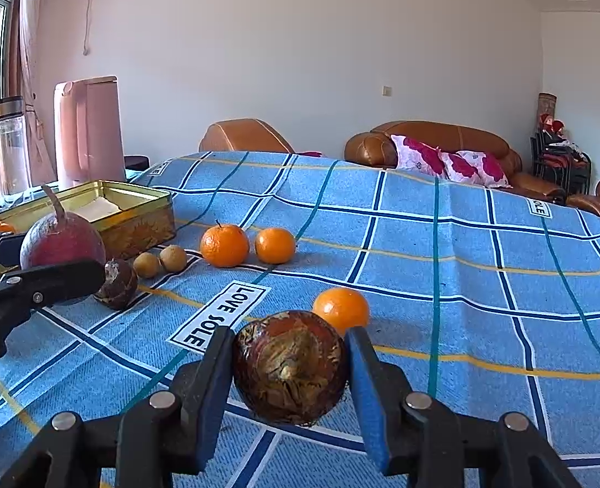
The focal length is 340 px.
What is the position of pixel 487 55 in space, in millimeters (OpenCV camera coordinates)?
(2094, -2076, 2893)

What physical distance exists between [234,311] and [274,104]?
2.57m

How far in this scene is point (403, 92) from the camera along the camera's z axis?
110.31 inches

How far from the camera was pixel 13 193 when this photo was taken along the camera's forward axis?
0.39m

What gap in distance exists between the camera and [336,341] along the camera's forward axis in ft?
0.35

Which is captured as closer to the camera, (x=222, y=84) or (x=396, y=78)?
(x=222, y=84)

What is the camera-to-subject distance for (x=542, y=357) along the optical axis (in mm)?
194

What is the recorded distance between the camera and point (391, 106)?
282.6cm

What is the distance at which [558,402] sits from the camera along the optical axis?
0.15 m

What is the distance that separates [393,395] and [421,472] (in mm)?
28

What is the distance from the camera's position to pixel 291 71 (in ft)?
8.11

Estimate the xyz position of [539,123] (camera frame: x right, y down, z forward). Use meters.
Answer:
(2.890, -1.440, 3.128)

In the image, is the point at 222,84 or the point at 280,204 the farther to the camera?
the point at 222,84

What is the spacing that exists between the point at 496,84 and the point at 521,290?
3.89 metres

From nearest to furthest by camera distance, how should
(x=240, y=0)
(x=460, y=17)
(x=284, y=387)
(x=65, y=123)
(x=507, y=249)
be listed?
(x=284, y=387) → (x=507, y=249) → (x=65, y=123) → (x=240, y=0) → (x=460, y=17)

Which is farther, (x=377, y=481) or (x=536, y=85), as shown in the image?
(x=536, y=85)

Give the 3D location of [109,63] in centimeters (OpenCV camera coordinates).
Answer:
(-142.1, -137.4, 198.9)

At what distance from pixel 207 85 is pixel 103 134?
6.986 ft

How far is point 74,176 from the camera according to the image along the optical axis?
44.2 cm

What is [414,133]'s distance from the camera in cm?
270.9

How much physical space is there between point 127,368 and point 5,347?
4.14 inches

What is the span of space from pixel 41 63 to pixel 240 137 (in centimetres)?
195.8

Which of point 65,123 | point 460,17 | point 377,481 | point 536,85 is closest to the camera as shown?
point 377,481
